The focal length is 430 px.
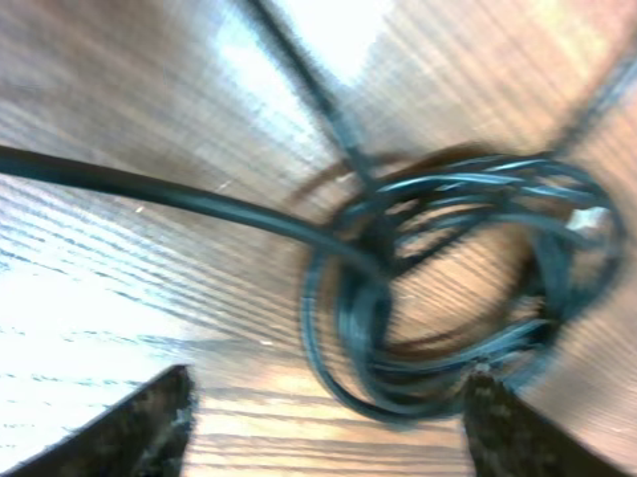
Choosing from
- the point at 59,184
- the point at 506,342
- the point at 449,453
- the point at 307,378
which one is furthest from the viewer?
the point at 449,453

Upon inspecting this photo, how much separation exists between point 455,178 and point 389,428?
0.117 meters

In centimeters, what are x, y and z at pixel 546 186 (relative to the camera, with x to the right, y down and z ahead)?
(8.9, -2.1, 16.5)

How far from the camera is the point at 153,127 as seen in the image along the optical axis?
4.64 inches

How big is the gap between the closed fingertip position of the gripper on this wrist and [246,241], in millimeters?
60

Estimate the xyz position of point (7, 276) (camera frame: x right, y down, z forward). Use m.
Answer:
(-0.085, 0.010, 0.119)

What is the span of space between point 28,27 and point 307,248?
0.094 metres

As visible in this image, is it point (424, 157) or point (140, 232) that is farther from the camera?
point (424, 157)

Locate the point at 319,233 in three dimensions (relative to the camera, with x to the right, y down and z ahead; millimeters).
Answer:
(0, -1, 139)

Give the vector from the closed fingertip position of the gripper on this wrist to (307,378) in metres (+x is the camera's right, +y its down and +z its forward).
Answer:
(-0.007, 0.020, 0.072)

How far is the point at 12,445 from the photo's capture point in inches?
5.41

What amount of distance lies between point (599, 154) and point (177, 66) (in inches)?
6.60

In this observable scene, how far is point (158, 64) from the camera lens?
0.113 meters

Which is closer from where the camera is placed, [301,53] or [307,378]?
[301,53]

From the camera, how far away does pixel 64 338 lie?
0.130m

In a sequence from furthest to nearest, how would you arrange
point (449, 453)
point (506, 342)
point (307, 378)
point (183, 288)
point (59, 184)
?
point (449, 453)
point (506, 342)
point (307, 378)
point (183, 288)
point (59, 184)

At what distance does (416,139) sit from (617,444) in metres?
0.273

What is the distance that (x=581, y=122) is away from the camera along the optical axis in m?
0.167

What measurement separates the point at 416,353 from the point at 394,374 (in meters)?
0.015

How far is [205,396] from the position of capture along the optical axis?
0.506ft

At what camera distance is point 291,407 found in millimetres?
169

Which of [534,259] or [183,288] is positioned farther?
[534,259]

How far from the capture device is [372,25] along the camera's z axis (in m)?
0.127

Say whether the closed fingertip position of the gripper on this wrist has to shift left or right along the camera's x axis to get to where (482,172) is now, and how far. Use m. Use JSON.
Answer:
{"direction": "right", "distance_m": 0.056}

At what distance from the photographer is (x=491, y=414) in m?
0.078

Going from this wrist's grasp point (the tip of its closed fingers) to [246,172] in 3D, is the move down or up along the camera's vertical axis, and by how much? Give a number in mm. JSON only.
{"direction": "up", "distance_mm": 54}

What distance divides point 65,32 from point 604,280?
234 mm
